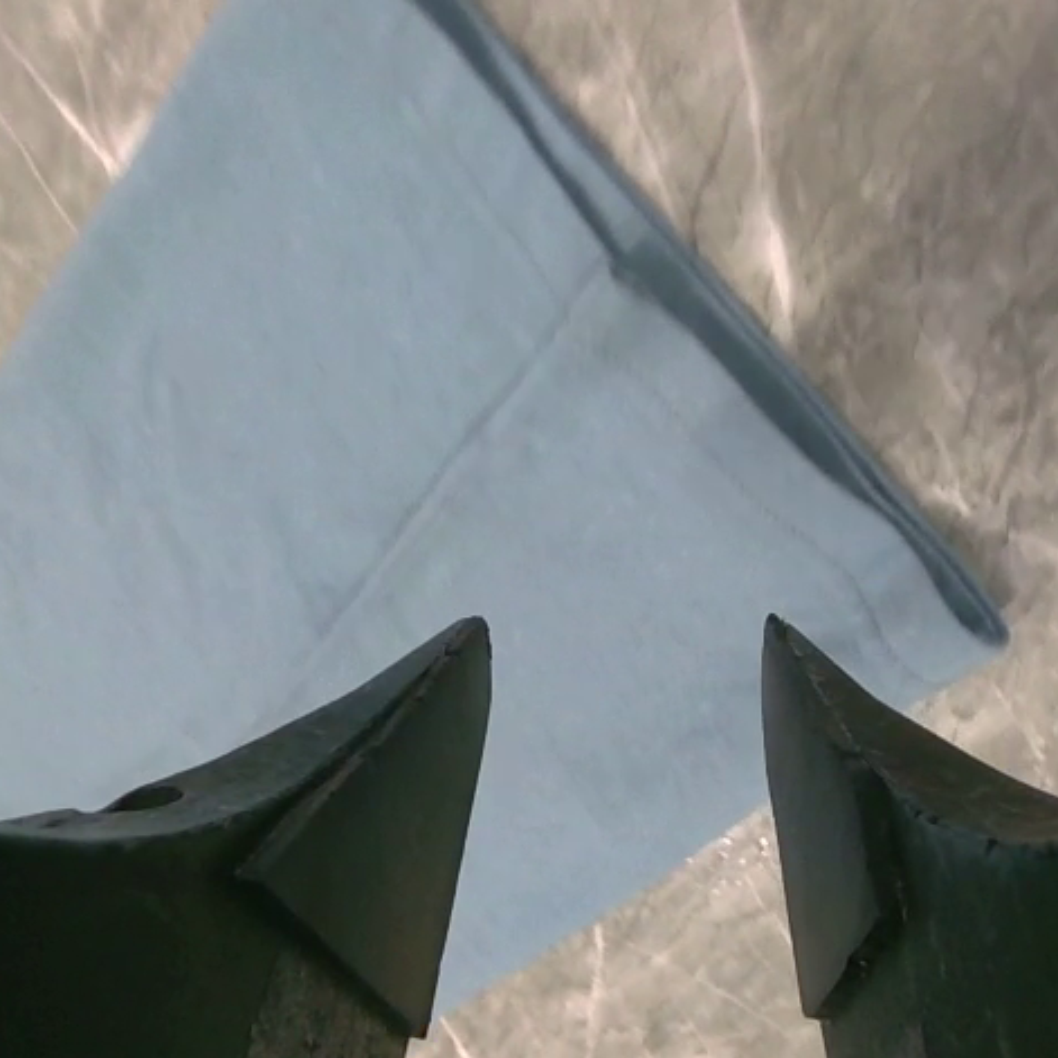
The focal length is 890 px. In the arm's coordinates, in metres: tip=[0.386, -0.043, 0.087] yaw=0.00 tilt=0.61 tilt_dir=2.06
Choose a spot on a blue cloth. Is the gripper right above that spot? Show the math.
Blue cloth: at (374, 371)
Spot straight below the gripper: (730, 512)
Gap right in the picture ≈ -0.096 m
Gap up in the picture ≈ 0.030 m
Picture right, in the arm's axes = (cos(yaw), sin(yaw)) = (cos(0.00), sin(0.00)) = (1.000, 0.000)
Picture up, in the arm's axes = (-sin(yaw), cos(yaw)) = (0.000, 1.000)
Move = gap right · picture right + gap up · picture up = -0.096 · (1.000, 0.000) + 0.030 · (0.000, 1.000) = (-0.096, 0.030) m
Target = tip + move = (0.386, -0.043) + (-0.096, 0.030) = (0.290, -0.013) m
Distance to move = √((-0.096)² + 0.030²) = 0.101 m
Lined up (within 0.02 m)? 0.101 ≥ 0.02, so no
